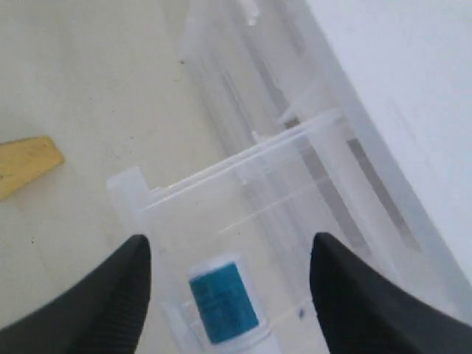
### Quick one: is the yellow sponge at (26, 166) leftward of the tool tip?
yes

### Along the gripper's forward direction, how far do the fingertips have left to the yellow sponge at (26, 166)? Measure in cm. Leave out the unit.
23.1

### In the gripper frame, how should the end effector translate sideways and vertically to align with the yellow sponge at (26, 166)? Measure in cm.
19.8 to the left, 5.5 down

